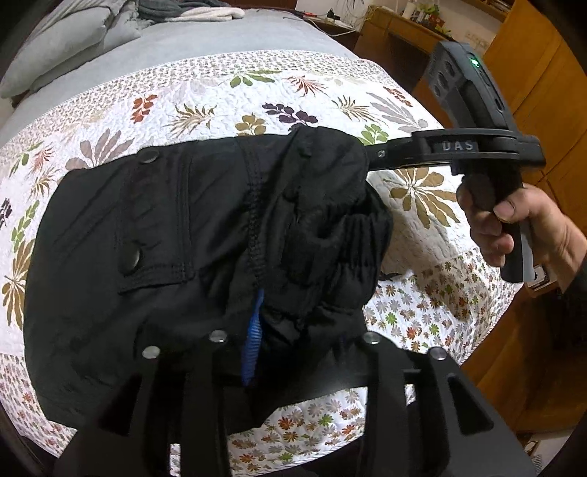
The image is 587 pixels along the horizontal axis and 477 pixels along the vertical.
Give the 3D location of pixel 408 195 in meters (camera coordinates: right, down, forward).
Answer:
(0.154, -0.063, 0.276)

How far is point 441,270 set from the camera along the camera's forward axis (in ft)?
0.785

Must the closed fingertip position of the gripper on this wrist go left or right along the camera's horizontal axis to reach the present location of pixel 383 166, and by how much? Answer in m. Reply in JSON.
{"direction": "right", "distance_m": 0.064}

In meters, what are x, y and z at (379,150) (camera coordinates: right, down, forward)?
(0.060, -0.064, 0.143)

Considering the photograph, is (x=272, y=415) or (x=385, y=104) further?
(x=385, y=104)

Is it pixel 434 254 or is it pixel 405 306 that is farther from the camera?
pixel 434 254

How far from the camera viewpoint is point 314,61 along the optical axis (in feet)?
1.487

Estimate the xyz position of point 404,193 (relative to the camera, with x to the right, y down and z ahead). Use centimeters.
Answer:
(14.9, -6.5, 27.6)

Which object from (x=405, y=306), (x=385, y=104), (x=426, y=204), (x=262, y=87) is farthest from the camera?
(x=385, y=104)

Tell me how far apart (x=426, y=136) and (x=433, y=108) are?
1.634m

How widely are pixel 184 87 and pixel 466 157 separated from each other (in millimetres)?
472

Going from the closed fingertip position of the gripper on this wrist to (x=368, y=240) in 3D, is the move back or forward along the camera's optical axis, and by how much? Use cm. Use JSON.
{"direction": "forward", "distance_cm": 2.1}

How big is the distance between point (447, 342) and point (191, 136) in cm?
42.0

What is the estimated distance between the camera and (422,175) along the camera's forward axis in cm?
30.2

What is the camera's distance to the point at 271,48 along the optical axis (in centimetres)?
47.1

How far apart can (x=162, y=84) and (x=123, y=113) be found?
0.112 m

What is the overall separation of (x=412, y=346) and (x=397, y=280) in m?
0.075

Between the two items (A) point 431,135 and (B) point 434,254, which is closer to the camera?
(A) point 431,135

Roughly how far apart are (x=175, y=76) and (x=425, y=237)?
0.583 meters

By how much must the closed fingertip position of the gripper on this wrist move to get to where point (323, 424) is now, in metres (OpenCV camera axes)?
(0.025, 0.128, 0.021)

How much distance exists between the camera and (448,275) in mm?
238

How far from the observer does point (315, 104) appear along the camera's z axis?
337mm

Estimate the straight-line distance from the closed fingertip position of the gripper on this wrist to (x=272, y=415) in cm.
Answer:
11.6

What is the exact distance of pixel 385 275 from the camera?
0.225m

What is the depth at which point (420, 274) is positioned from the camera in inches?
9.13

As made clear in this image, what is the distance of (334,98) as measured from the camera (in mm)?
364

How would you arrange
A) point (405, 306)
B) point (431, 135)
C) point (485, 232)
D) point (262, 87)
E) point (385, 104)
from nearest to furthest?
point (431, 135) → point (485, 232) → point (405, 306) → point (262, 87) → point (385, 104)
